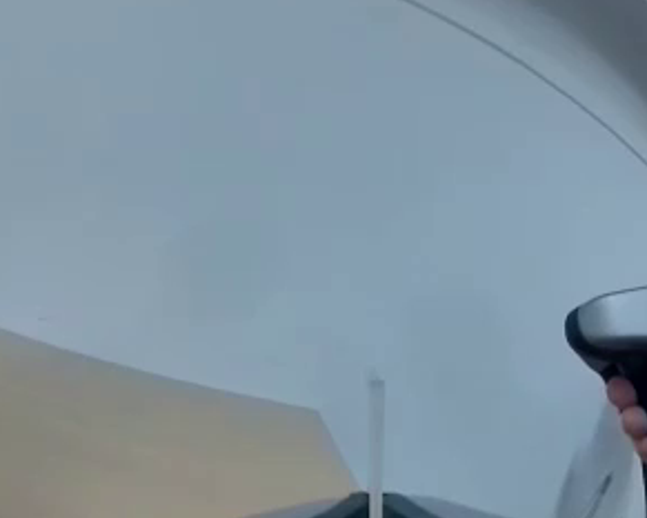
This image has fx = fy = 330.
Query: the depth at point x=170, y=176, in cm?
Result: roughly 82.3 centimeters
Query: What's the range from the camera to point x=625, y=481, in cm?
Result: roughly 93.5 centimeters
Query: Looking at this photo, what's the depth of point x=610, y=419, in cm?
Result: roughly 95.4 centimeters
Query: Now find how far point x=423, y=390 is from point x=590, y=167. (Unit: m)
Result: roughly 1.085 meters
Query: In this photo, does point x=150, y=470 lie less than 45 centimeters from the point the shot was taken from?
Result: yes
